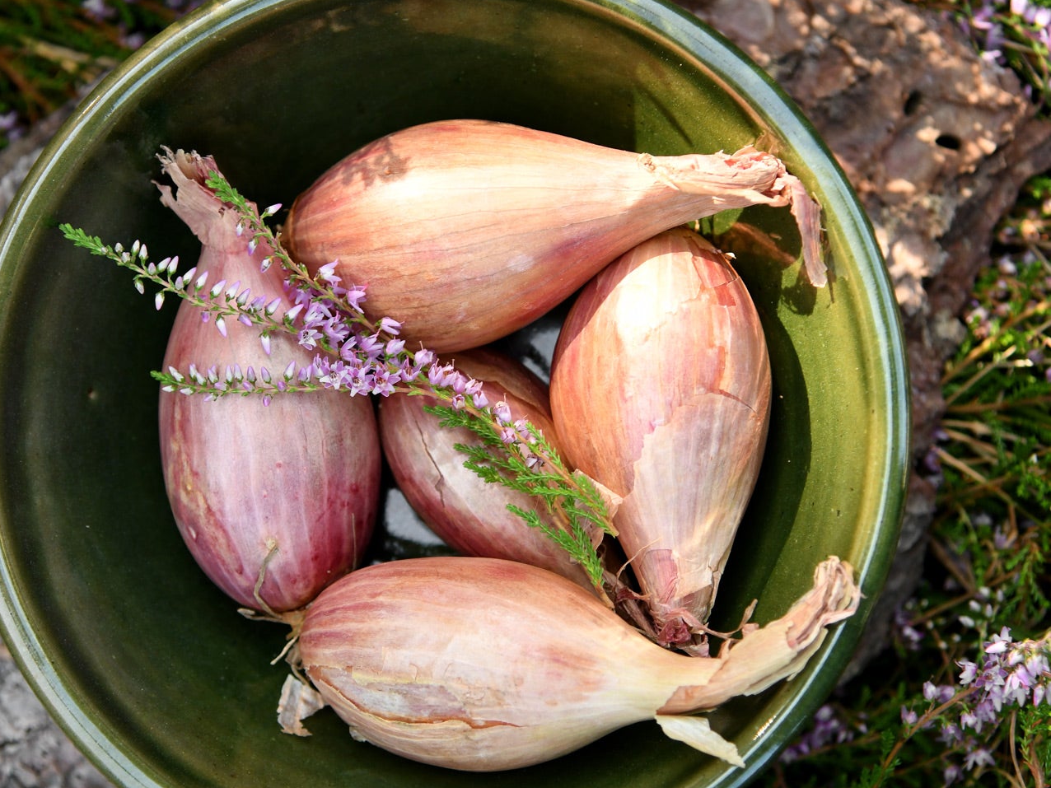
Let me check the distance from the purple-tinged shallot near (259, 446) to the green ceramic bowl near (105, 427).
0.035 meters
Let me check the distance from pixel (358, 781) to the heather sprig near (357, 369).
0.077 meters
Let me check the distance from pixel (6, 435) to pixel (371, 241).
0.072 meters
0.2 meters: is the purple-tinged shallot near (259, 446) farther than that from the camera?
yes
